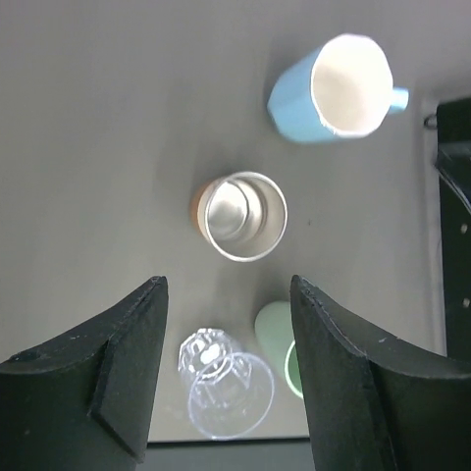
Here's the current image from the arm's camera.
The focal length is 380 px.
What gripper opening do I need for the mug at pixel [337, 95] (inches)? It's about 4.4 in across.
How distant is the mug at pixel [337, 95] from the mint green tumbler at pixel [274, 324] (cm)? Roughly 22.2 cm in a straight line.
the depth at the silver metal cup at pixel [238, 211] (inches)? About 16.4 in from the camera.
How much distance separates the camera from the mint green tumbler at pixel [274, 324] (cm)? I'd say 38.6 cm.
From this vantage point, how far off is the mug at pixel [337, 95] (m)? Roughly 0.323 m.
